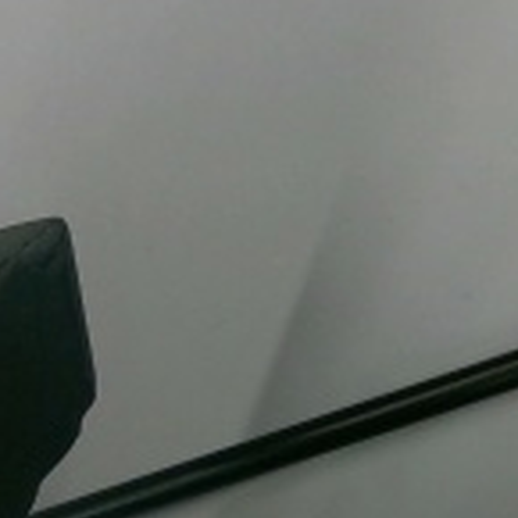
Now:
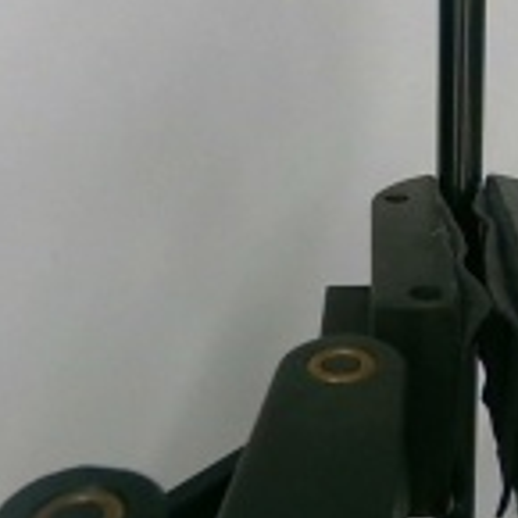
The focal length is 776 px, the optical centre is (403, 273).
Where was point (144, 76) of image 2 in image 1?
[251, 36]
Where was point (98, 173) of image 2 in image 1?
[201, 153]
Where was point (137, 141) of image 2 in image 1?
[245, 113]
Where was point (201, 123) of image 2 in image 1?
[320, 90]
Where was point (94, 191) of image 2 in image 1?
[197, 174]
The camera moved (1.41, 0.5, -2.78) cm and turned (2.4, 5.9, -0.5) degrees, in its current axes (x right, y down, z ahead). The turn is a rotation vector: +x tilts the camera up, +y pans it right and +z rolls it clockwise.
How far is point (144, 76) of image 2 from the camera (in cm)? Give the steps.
In image 1: (251, 36)
Lens distortion: small
With the camera's turn undone = (251, 36) rotated by (-2.4, -5.9, 0.5) degrees = (170, 64)
Parallax in x = 170 - 144 = 26 px
Pixels from centre = 170 - 403 = -233 px
Depth = (focal length * move right - pixels from centre * move ahead) / parallax = (776 * 1.41 - (-233) * (-2.78)) / 26 = (1094.16 - 647.74) / 26 = 446.42 / 26 = 17.2 cm
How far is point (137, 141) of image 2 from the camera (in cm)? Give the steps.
In image 1: (245, 113)
Lens distortion: small
With the camera's turn undone = (245, 113) rotated by (-2.4, -5.9, 0.5) degrees = (163, 141)
Parallax in x = 163 - 137 = 26 px
Pixels from centre = 163 - 403 = -240 px
Depth = (focal length * move right - pixels from centre * move ahead) / parallax = (776 * 1.41 - (-240) * (-2.78)) / 26 = (1094.16 - 667.2) / 26 = 426.96 / 26 = 16.4 cm
